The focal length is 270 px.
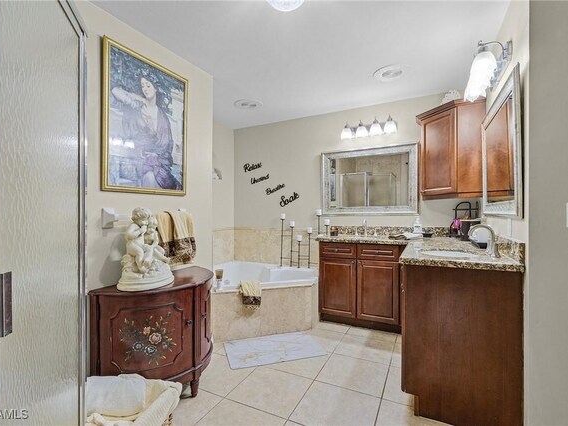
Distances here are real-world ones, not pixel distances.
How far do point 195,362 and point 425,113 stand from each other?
3035 millimetres

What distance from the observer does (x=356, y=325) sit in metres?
2.96

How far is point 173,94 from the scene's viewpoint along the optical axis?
7.16 ft

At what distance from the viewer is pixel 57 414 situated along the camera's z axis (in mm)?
880

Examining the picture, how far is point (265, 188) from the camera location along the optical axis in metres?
3.96

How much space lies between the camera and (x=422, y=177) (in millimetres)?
2890

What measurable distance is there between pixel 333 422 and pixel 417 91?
3.15 m

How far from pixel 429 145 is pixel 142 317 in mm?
2934

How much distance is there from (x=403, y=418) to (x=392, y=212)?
2.13 metres

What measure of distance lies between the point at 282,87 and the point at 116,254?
7.32 ft

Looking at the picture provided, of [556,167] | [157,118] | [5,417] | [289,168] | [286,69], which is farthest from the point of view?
[289,168]

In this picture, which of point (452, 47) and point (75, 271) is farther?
point (452, 47)

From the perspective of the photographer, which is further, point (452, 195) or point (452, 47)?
point (452, 195)

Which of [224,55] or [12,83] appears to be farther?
[224,55]

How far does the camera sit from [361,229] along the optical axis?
337 cm

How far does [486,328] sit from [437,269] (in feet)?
1.23

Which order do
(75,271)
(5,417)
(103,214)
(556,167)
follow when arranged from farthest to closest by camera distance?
(103,214)
(556,167)
(75,271)
(5,417)

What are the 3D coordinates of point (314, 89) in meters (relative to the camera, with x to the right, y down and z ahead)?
(0.33, -1.34, 2.89)

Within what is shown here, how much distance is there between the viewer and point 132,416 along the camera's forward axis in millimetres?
1269

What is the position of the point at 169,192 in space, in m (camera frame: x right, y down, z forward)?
(-0.92, -0.17, 2.12)

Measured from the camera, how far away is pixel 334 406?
169 cm

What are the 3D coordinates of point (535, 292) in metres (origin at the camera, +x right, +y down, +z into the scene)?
(1.22, 0.38, 1.32)

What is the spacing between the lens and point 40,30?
79cm
